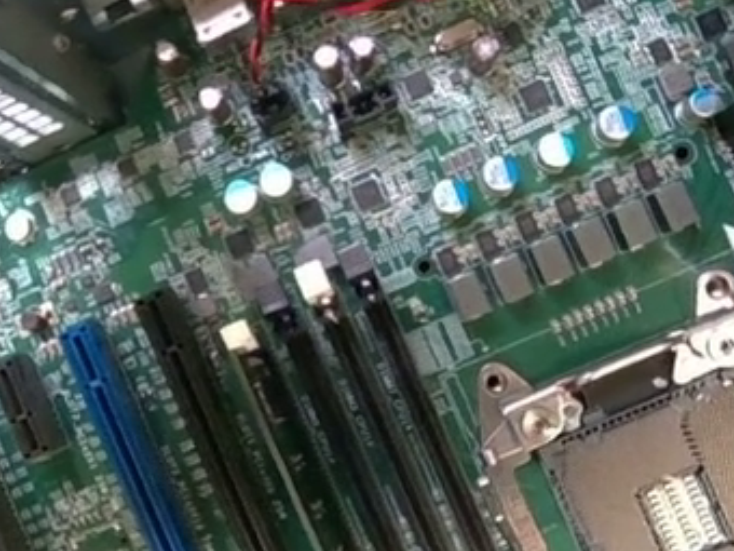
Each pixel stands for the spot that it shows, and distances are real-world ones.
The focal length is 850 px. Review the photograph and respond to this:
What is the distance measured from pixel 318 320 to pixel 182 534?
6.2cm

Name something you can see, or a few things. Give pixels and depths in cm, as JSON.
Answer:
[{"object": "open silver processor socket", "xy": [683, 528], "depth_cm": 20.3}]

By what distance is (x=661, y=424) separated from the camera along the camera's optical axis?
20.3 centimetres

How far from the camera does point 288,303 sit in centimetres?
19.0

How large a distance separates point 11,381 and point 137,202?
54mm

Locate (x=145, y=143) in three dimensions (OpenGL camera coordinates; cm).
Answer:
(-5.5, 3.3, -21.3)

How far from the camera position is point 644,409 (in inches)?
8.01

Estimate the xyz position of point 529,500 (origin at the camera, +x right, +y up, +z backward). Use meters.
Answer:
(0.039, -0.054, -0.204)

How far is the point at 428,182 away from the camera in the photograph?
0.21 m

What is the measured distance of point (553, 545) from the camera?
0.669 ft

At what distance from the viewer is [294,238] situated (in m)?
0.21

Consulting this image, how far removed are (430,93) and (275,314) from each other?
0.07 metres

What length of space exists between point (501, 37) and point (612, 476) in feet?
0.36

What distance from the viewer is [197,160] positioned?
8.34 inches

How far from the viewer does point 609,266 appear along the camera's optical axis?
8.16 inches
